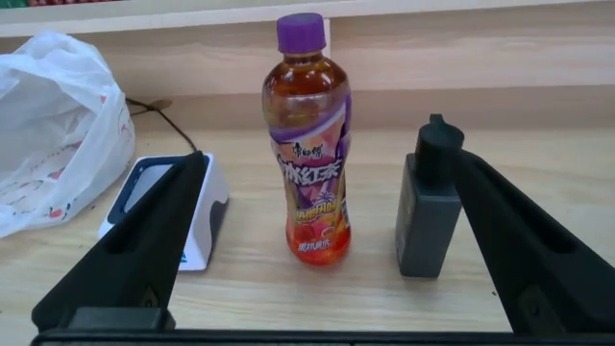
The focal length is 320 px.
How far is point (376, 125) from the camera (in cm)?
50.4
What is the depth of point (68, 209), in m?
0.39
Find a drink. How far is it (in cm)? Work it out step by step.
Position in the image: (309, 144)
Edges: (270, 139), (350, 139)
Size in the image = 350 - 270 = 80 px
Real size ≈ 5.7 cm
Distance = focal length × real size / size in the image = 320 × 5.7 / 80 = 22.8 cm
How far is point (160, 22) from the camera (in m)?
0.46
